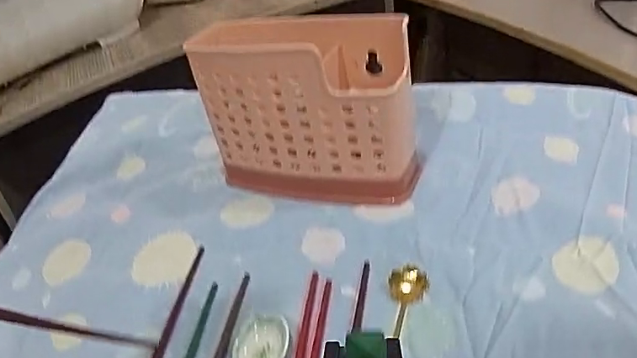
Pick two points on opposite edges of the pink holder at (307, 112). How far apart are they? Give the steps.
Real size: about 16.0 cm
Edge pixels: (298, 17), (306, 199)
Apparent size = sqrt((306 - 298)^2 + (199 - 17)^2) = 182 px
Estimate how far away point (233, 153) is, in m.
0.469
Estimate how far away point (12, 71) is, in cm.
65.1
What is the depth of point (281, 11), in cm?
72.6
